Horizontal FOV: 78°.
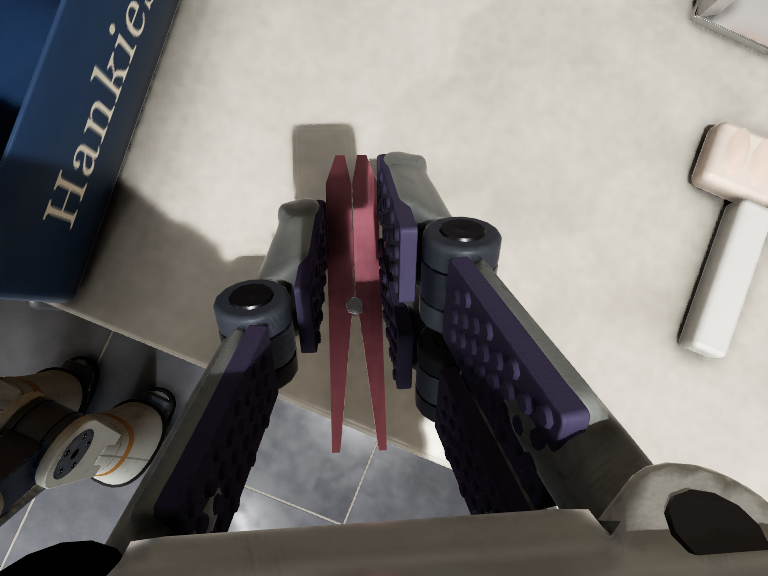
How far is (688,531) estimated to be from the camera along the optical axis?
41 millimetres

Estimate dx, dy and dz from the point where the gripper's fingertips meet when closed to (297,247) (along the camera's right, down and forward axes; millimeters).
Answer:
(-12, 0, -18)

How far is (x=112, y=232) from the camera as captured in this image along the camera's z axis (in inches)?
7.84

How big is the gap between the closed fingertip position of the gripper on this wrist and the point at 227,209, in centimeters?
9.7

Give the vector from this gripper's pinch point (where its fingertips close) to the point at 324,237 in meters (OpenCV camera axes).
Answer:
(-0.008, -0.004, -0.001)

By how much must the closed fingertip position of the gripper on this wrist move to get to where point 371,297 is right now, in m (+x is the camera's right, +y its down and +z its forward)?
(0.004, 0.012, 0.015)

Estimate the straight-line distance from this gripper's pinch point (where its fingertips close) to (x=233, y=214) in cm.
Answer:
9.5

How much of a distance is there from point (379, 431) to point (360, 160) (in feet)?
0.27

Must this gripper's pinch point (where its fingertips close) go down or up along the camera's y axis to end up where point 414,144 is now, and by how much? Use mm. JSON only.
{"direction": "up", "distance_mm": 54}

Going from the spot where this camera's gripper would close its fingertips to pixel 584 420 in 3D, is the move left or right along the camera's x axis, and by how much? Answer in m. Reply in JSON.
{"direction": "right", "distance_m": 0.031}

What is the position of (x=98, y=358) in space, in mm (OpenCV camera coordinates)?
(-598, 148, 999)

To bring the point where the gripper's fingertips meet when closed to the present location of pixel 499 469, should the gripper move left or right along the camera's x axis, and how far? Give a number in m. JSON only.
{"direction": "right", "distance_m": 0.027}

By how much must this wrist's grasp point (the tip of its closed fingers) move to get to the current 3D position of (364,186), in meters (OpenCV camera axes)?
(0.002, -0.022, 0.018)

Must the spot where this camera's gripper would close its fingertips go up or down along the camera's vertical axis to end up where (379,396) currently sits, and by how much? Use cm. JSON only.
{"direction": "down", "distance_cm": 4.2}

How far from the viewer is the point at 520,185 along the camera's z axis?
21.2 centimetres

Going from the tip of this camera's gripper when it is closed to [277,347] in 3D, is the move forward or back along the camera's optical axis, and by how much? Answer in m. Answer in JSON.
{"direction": "back", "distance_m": 0.035}

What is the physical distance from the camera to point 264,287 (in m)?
0.10

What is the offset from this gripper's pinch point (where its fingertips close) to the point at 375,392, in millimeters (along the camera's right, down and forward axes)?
(6, 40, 12)
